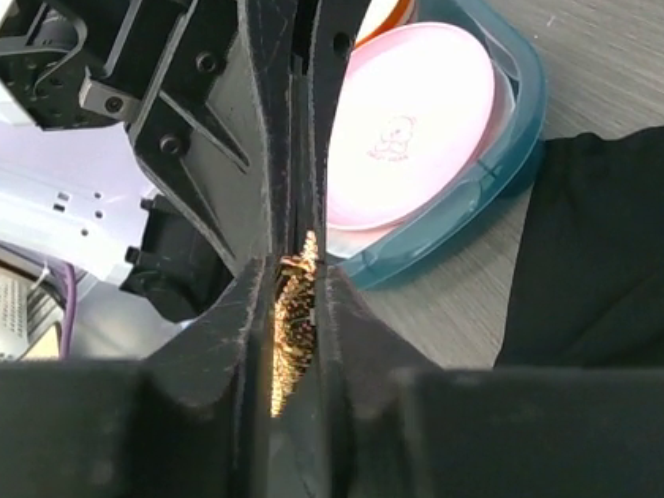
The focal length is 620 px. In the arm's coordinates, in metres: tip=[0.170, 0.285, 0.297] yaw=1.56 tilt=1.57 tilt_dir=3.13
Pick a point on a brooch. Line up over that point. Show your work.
Brooch: at (293, 305)
Spot straight below the gripper: (297, 277)
Offset right in the picture ≈ -0.003 m
Offset up in the picture ≈ -0.006 m
Picture right, in the arm's axes = (cos(yaw), sin(yaw)) = (cos(1.56), sin(1.56)) = (0.011, 1.000)
Picture up, in the arm's axes = (-sin(yaw), cos(yaw)) = (-1.000, 0.011)
Move = offset right × picture right + offset up × picture up = -0.003 × (0.011, 1.000) + (-0.006) × (-1.000, 0.011) = (0.006, -0.003) m
Goal = tip + move = (0.170, 0.285) + (0.006, -0.003) = (0.176, 0.282) m
Length of the move = √(0.006² + (-0.003)²) = 0.007 m
Lined up to begin with (within 0.02 m)? 0.007 < 0.02, so yes
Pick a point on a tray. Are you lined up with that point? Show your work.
Tray: at (519, 125)
Spot straight below the gripper: (297, 277)
Offset right in the picture ≈ 0.015 m
Offset up in the picture ≈ 0.210 m
Picture right, in the arm's axes = (cos(yaw), sin(yaw)) = (cos(1.56), sin(1.56)) = (0.011, 1.000)
Picture up, in the arm's axes = (-sin(yaw), cos(yaw)) = (-1.000, 0.011)
Move = offset right × picture right + offset up × picture up = 0.015 × (0.011, 1.000) + 0.210 × (-1.000, 0.011) = (-0.210, 0.017) m
Goal = tip + move = (0.170, 0.285) + (-0.210, 0.017) = (-0.040, 0.302) m
Length of the move = √((-0.210)² + 0.017²) = 0.211 m
Lined up (within 0.02 m)? 0.211 ≥ 0.02, so no
